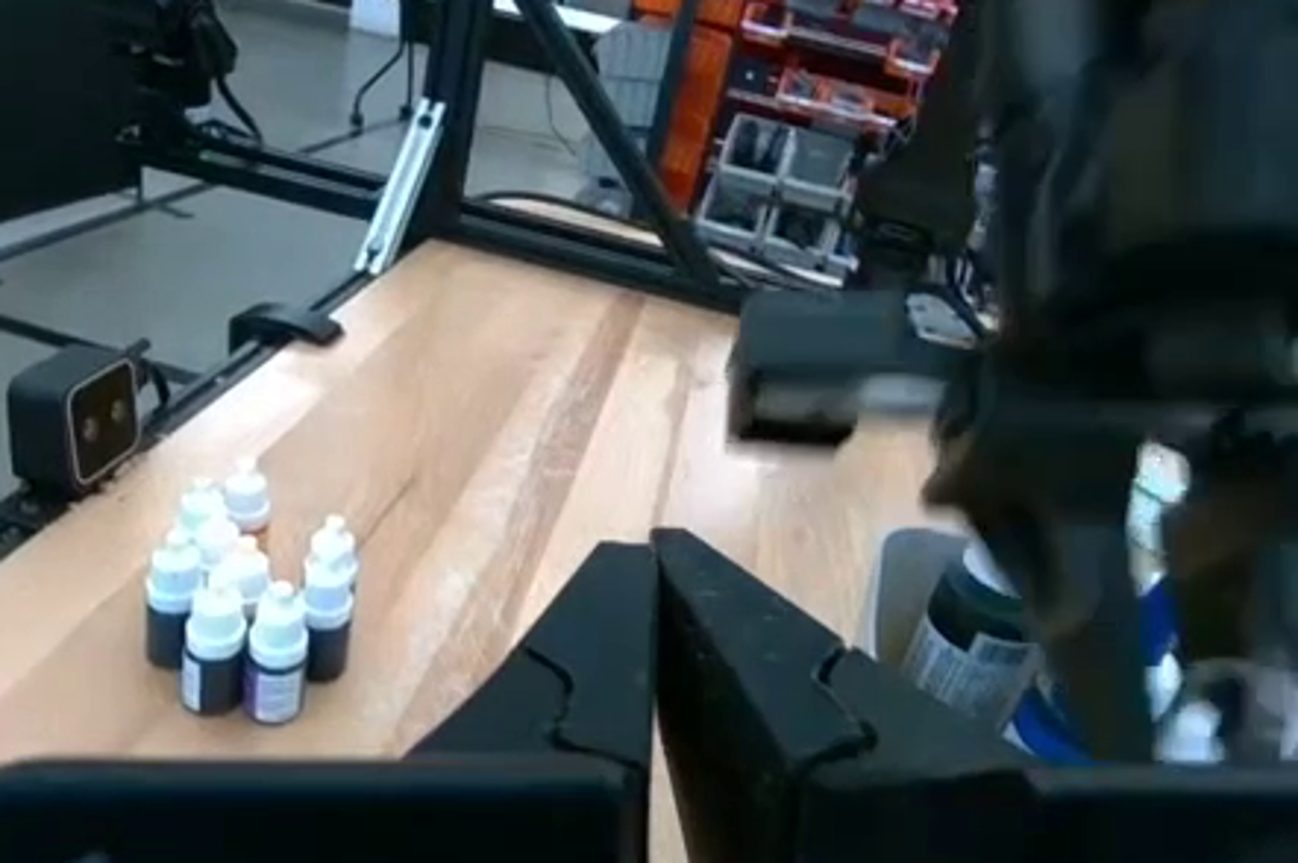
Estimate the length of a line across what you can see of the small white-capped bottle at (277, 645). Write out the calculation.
True span: about 4.5 cm
Edges: (270, 724), (284, 584)
Apparent span = sqrt((284 - 270)^2 + (724 - 584)^2) = 141 px
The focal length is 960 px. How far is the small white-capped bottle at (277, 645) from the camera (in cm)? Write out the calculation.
Distance = focal length * true span / apparent span = 960 * 4.5 / 141 = 30.6 cm
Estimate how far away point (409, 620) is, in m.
0.360
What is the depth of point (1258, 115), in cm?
15.4
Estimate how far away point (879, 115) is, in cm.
228.7
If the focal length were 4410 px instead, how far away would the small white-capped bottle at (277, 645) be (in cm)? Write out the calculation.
Distance = focal length * true span / apparent span = 4410 * 4.5 / 141 = 140.7 cm
